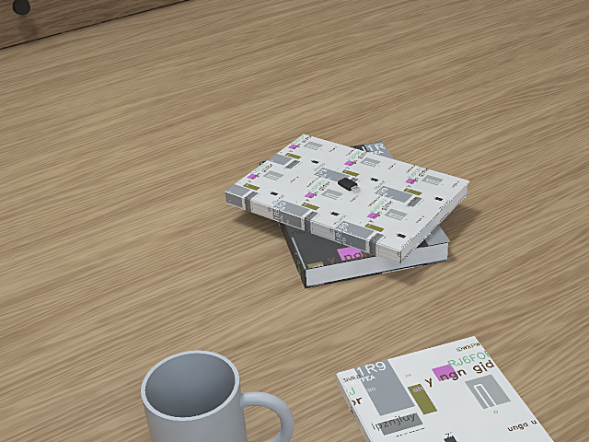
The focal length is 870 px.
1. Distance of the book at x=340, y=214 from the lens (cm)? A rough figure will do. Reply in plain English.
The camera is 88 cm from the book at x=340, y=214.
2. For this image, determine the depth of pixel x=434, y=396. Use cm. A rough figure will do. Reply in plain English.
Somewhere near 70 cm.
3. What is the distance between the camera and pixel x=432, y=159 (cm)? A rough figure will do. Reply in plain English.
Somewhere near 103 cm.
